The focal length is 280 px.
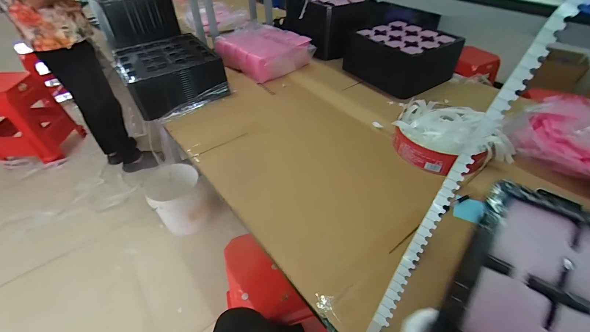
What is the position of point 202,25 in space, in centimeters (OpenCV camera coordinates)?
(-48.5, -73.5, 147.8)

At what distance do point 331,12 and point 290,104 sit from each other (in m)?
0.493

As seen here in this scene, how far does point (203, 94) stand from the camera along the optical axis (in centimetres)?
109.1

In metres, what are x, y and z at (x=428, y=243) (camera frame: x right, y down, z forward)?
(0.298, 0.174, 0.629)

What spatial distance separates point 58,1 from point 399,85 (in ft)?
5.315

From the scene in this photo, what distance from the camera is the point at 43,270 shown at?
152.7 centimetres

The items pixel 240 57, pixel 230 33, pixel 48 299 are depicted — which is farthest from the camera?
pixel 48 299

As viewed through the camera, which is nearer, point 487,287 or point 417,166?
point 487,287

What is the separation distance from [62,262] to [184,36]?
1408mm

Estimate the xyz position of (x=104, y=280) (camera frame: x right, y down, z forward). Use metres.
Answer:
(-1.084, 0.648, 1.600)

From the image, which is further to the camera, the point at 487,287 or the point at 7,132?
the point at 7,132

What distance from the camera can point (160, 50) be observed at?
44.08 inches

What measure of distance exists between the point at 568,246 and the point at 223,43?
131.5 centimetres

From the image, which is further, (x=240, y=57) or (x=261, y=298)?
(x=240, y=57)

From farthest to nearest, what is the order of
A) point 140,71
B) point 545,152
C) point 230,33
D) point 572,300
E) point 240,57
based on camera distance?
point 230,33 > point 240,57 > point 140,71 > point 545,152 > point 572,300

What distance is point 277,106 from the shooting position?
3.592 ft

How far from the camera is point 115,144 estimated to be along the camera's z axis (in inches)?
71.93

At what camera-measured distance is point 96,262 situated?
1610mm

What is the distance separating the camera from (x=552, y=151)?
0.866 m

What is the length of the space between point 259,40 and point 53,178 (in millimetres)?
1892

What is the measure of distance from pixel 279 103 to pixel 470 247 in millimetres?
862

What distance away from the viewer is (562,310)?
336 mm

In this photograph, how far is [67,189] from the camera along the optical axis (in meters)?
2.141
